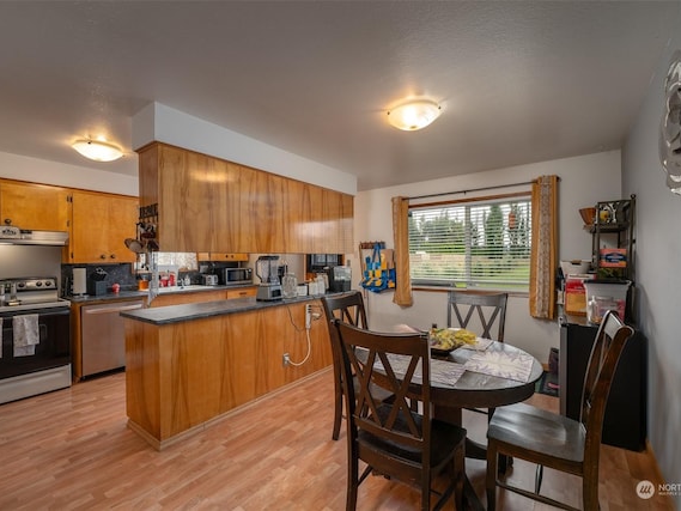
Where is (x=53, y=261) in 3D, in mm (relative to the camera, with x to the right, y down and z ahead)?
(-3378, 71, 3790)

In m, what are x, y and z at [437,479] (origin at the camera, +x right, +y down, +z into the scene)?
(0.57, 1.31, 1.87)

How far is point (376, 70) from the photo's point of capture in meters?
1.87

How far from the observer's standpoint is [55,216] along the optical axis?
3592 millimetres

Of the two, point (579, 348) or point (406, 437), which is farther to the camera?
point (579, 348)

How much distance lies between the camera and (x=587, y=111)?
243 cm

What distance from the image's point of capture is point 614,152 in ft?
10.9

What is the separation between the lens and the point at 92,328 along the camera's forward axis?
3554 millimetres

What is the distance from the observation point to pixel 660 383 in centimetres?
190

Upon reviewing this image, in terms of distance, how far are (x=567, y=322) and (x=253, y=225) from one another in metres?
2.77

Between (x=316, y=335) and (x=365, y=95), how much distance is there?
2459 mm

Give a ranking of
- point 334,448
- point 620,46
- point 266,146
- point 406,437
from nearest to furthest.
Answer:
point 406,437 → point 620,46 → point 334,448 → point 266,146

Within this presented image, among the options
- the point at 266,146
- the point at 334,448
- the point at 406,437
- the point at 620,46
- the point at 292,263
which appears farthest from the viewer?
the point at 292,263

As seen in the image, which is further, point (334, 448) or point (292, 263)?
point (292, 263)

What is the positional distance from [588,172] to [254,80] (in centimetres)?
350

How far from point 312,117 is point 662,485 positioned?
3.20 meters

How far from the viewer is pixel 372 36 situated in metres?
1.59

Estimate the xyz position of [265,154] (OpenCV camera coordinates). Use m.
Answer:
(-0.73, -0.98, 3.12)

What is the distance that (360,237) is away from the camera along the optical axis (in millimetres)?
5205

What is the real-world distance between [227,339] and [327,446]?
115 centimetres

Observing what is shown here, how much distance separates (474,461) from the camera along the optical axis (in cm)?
204

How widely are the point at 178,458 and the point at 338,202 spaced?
310cm

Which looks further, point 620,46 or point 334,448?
point 334,448
